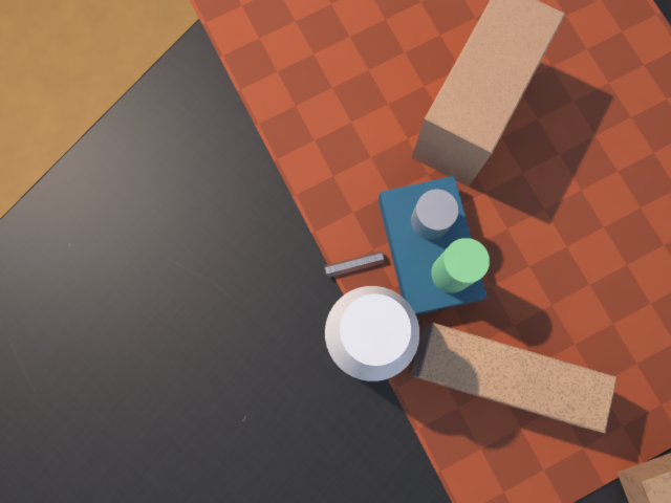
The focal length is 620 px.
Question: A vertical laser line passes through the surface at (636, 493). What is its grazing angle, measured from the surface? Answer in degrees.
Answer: Around 0 deg

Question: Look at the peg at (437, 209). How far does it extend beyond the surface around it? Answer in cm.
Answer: Around 2.5cm

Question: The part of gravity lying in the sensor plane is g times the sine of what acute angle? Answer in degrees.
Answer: Around 10 deg

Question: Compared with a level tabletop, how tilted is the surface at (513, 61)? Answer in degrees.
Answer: Around 0 deg

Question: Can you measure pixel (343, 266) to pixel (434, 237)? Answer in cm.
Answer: Around 5.4cm

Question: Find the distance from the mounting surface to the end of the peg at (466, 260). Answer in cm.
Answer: Around 4.3cm

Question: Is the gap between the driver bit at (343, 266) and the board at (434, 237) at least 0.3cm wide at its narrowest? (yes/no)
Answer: Yes

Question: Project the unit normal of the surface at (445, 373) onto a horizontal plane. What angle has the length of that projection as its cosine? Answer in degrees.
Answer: Around 90 deg

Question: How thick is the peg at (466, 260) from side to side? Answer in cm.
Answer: Around 2.1cm

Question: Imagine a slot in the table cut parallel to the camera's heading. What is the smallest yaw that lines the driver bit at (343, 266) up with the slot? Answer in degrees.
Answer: Around 79 deg

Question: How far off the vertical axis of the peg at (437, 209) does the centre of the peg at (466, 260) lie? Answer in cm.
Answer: Around 3.1cm

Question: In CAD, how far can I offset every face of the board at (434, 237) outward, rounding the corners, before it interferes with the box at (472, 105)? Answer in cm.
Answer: Around 0.4cm

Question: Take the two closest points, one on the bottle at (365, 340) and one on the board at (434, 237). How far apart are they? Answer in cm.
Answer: Around 0.3cm

